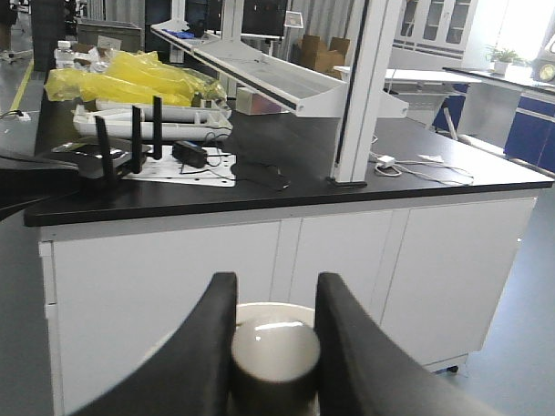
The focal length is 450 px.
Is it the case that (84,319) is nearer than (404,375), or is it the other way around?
(404,375)

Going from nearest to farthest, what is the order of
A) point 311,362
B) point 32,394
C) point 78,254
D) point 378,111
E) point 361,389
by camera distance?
1. point 361,389
2. point 311,362
3. point 78,254
4. point 378,111
5. point 32,394

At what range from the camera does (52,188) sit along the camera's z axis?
0.352 meters

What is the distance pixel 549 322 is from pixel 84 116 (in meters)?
2.105

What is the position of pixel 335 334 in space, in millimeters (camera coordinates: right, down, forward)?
(12, 25, 91)

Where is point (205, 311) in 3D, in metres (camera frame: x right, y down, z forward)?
(-0.015, 0.022, 0.095)

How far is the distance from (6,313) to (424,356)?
4.949ft

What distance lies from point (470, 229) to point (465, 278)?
7.46 inches

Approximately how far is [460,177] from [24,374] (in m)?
1.471

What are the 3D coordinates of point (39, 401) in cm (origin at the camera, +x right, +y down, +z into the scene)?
(-69.4, 56.7, 133.5)

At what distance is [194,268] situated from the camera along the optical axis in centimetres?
103.5

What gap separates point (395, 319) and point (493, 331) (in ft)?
2.594

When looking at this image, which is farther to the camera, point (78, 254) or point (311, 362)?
point (78, 254)

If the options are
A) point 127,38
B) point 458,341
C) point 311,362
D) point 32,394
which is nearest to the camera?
point 311,362

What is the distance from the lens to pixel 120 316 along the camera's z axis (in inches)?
39.69

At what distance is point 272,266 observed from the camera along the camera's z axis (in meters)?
1.131

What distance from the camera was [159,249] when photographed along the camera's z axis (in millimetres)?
977

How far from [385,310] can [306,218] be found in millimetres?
482

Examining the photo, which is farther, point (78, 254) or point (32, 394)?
point (32, 394)

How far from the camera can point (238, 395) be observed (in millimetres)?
107

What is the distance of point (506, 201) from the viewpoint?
55.07 inches

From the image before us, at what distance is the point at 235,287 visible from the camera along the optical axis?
11.6cm

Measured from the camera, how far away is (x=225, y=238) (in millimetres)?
1035
